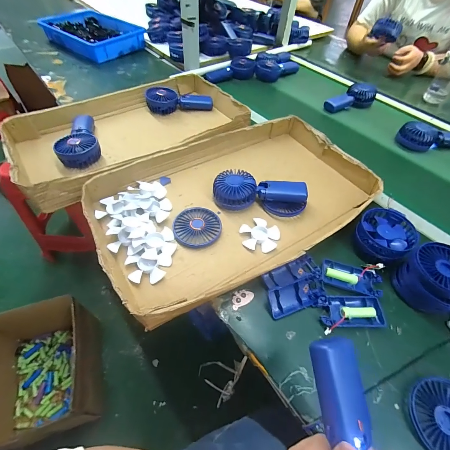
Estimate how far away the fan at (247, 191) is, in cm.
50.0
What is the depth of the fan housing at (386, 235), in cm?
44.3
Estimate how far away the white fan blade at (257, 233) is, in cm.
46.2
